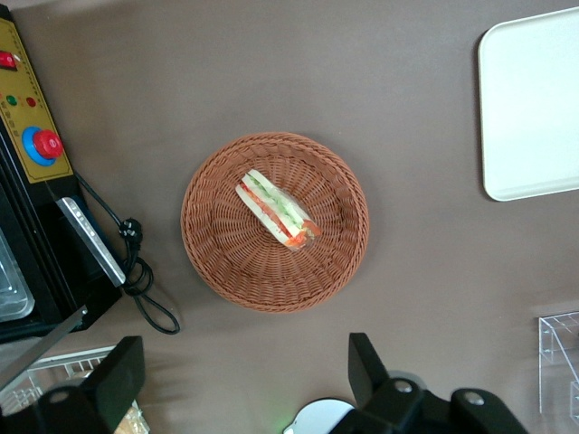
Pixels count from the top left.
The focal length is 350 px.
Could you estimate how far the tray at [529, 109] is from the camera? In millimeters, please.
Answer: The depth is 536 mm.
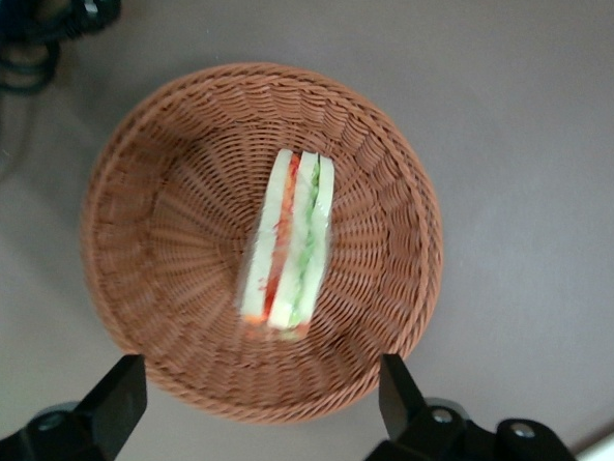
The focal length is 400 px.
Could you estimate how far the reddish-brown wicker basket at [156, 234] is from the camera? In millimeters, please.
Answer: The depth is 369 mm.
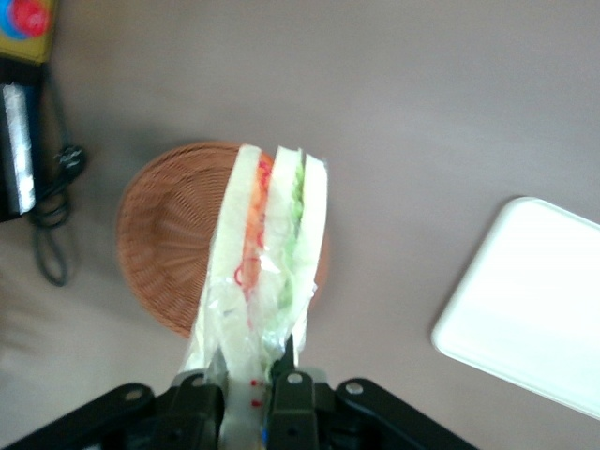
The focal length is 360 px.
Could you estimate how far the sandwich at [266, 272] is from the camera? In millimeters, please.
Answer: The depth is 138 mm.
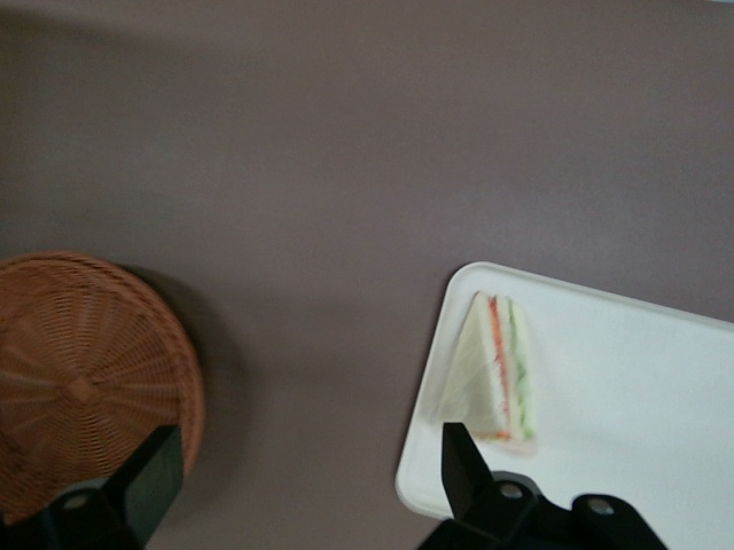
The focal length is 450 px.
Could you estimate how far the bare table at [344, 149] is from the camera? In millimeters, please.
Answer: The depth is 453 mm.
